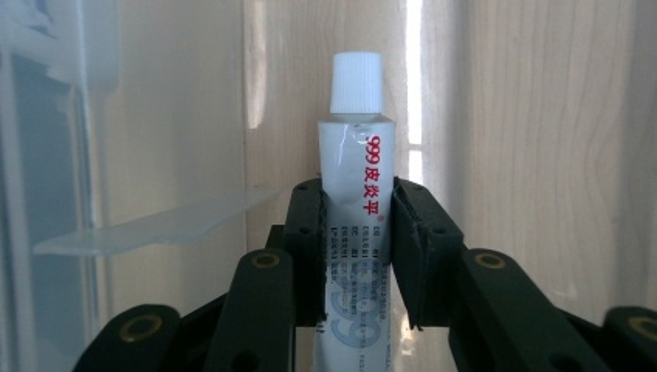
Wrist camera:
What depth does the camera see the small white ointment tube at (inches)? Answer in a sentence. The distance from the camera to the small white ointment tube comes out to 3.7 inches.
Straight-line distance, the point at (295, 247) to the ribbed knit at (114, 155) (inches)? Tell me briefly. The camera can't see the ribbed knit from here.
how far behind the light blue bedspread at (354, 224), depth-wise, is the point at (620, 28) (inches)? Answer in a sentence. The camera can't see the light blue bedspread from here.
